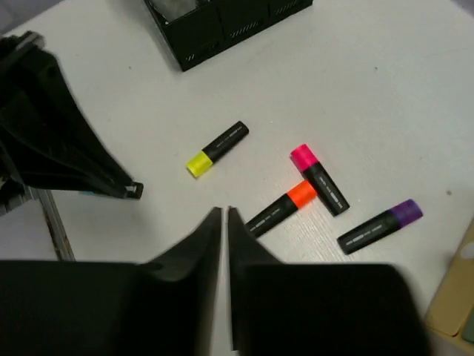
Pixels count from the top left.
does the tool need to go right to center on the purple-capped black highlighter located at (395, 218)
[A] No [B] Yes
B
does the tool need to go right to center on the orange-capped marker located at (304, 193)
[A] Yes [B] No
A
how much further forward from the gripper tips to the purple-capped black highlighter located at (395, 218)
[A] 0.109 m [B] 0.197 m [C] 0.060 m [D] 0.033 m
A
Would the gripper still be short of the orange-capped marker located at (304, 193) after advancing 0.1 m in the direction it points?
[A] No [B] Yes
B
